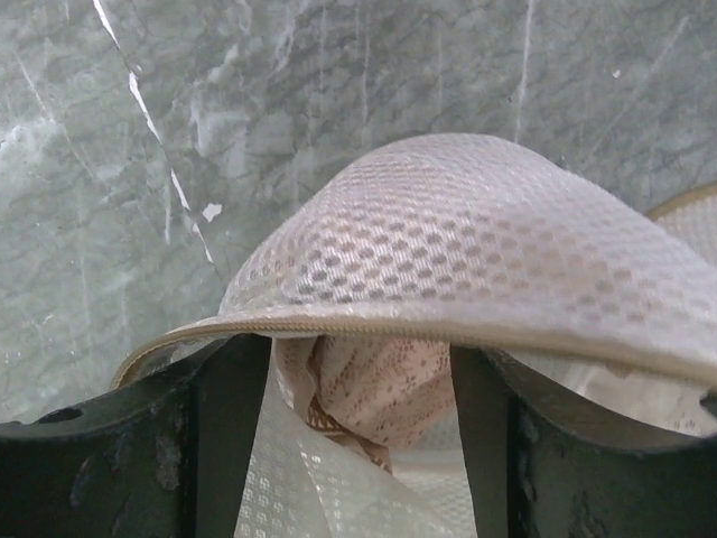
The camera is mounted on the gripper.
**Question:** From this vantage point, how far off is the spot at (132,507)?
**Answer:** around 2.7 inches

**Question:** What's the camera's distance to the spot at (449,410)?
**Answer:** around 8.8 inches

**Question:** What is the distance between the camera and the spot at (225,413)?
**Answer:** around 4.2 inches

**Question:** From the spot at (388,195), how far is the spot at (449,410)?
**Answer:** around 5.1 inches

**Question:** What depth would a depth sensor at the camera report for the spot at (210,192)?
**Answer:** around 8.3 inches

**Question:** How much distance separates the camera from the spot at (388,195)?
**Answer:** around 5.2 inches

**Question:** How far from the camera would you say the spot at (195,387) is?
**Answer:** around 3.7 inches

